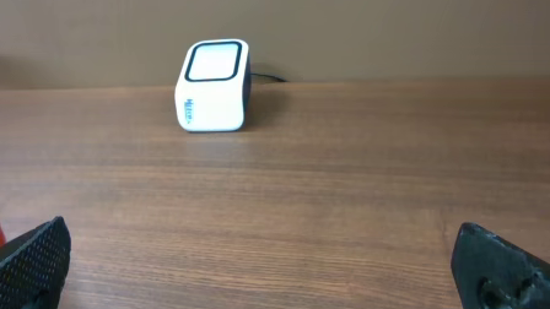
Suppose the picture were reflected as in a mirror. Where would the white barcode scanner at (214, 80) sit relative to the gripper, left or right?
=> Right
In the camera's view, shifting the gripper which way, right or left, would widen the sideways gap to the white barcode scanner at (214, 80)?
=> Right
